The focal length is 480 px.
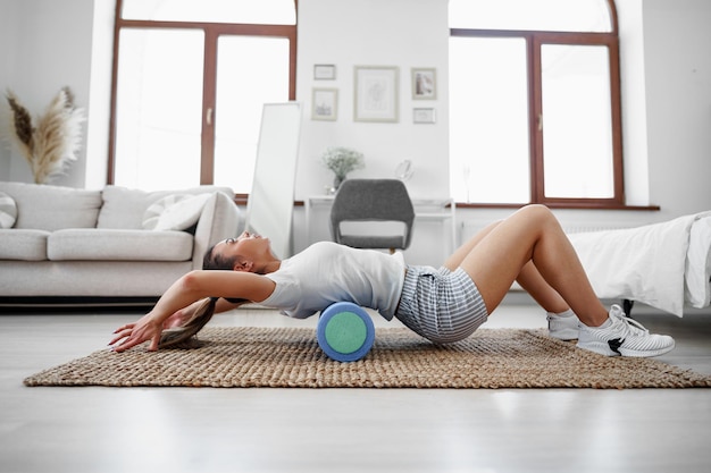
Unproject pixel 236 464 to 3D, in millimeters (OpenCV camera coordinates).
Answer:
(-163, 314, 667)

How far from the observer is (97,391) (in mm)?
1033

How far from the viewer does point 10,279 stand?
105 inches

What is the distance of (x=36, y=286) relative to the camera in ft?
8.80

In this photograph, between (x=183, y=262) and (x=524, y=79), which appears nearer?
(x=183, y=262)

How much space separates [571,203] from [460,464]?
411cm

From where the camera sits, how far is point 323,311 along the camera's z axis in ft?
4.57

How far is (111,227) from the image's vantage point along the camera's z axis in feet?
10.9

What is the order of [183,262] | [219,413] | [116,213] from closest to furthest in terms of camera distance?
[219,413], [183,262], [116,213]

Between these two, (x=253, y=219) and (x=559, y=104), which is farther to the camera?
(x=559, y=104)

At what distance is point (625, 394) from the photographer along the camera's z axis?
1.04m

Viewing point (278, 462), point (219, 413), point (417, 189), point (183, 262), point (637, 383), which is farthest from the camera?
point (417, 189)

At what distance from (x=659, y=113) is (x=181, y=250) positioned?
406cm

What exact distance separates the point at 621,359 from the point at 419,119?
3.10m

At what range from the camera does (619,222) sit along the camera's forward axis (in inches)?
163

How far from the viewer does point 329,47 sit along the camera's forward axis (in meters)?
4.16

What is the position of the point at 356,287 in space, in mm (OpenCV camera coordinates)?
(2, 147, 1392)

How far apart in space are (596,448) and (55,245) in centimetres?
281

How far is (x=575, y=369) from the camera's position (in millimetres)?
1242

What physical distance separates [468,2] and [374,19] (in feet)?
3.20

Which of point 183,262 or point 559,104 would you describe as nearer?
point 183,262

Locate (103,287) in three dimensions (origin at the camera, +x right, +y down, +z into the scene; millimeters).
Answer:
(-1401, 285, 2699)

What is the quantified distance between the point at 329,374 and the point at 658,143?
4180mm
